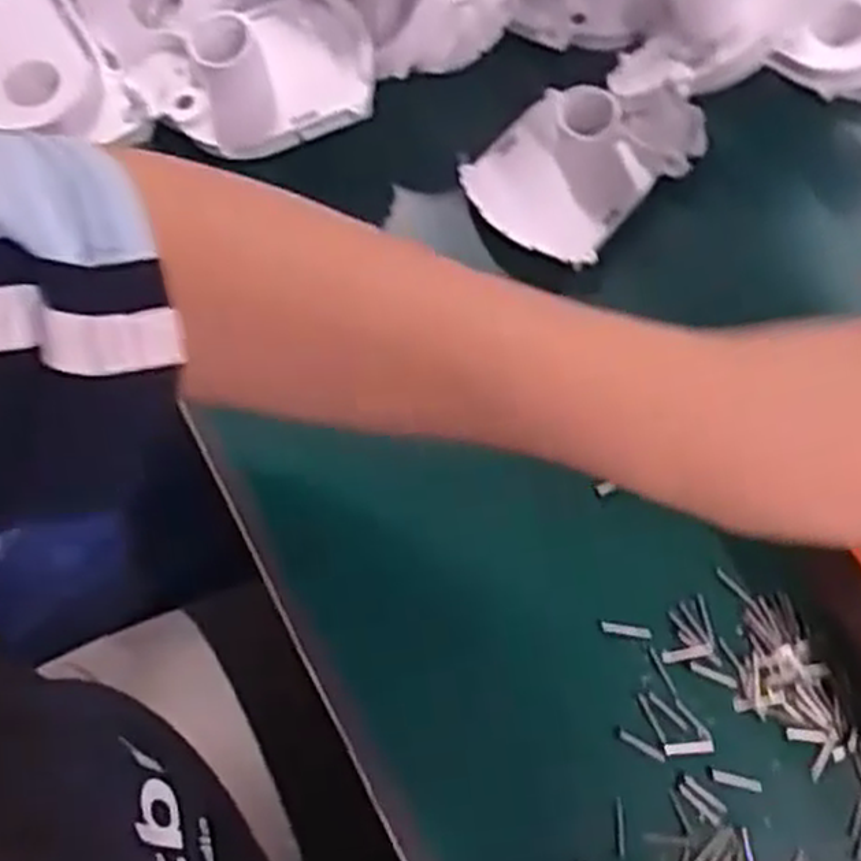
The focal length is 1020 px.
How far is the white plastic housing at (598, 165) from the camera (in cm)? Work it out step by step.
Opposite edges: (509, 241), (667, 87)
True span ≈ 9.7 cm
Apparent span = √((667 - 509)² + (241 - 87)²) = 221 px
Depth = focal length · true span / apparent span = 1020 · 9.7 / 221 = 44.8 cm
